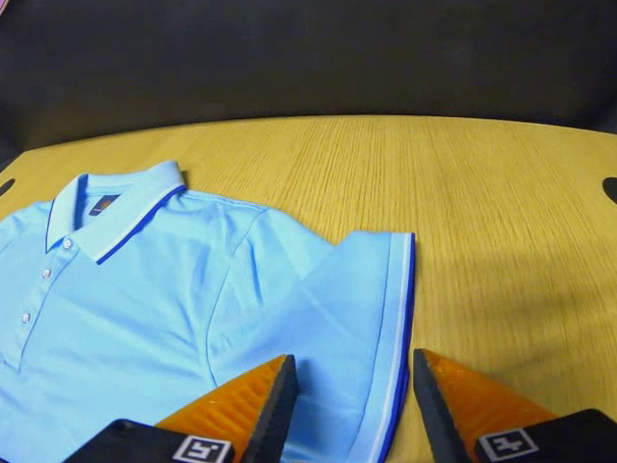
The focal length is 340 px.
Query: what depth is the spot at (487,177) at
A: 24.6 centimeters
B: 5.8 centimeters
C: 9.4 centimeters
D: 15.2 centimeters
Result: A
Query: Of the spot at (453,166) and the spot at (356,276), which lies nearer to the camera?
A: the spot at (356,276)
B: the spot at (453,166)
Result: A
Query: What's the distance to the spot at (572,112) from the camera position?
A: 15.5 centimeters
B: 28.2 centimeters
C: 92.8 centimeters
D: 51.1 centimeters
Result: B
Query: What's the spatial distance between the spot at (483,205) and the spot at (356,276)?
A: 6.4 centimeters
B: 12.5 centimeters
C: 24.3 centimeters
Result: B
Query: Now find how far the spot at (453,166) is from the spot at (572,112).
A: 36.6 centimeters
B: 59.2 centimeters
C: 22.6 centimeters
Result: C
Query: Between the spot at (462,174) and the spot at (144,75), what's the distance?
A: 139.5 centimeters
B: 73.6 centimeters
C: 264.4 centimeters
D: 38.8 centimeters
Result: D
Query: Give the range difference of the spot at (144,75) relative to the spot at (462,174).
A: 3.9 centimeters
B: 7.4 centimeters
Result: B
